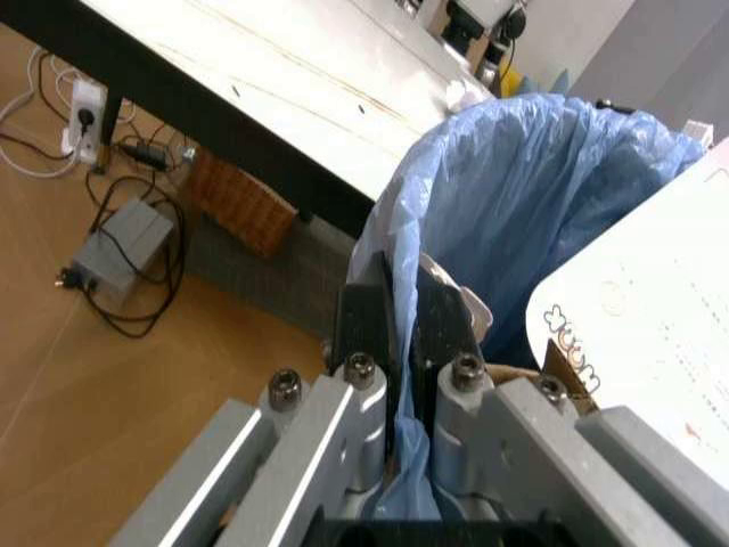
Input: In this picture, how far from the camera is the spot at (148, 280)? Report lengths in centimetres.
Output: 100.1 centimetres
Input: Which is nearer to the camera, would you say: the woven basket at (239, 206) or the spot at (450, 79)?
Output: the spot at (450, 79)
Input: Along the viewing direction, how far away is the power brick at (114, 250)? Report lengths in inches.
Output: 37.0 inches
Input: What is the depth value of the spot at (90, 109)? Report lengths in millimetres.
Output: 1005 millimetres
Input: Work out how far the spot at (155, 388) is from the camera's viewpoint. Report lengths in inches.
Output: 34.4 inches
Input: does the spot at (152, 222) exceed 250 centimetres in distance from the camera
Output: no
